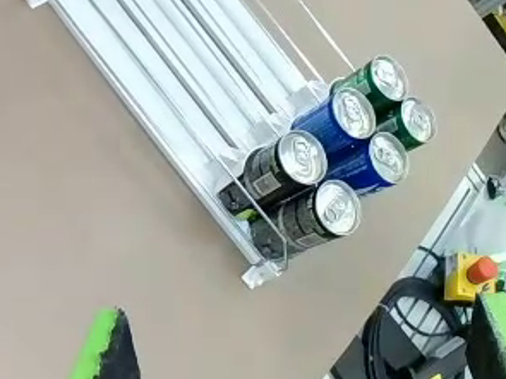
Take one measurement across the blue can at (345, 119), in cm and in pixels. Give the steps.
Real size ~ 6.1 cm
Edges: (317, 140), (369, 103)
Size in the image = sqrt((369 - 317)**2 + (140 - 103)**2) = 64 px
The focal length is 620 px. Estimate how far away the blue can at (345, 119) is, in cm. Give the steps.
Depth = focal length * real size / size in the image = 620 * 6.1 / 64 = 59.1 cm
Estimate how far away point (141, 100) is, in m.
0.620
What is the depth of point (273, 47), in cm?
75.0
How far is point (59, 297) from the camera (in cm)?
51.0
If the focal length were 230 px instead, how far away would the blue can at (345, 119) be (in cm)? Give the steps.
Depth = focal length * real size / size in the image = 230 * 6.1 / 64 = 21.9 cm
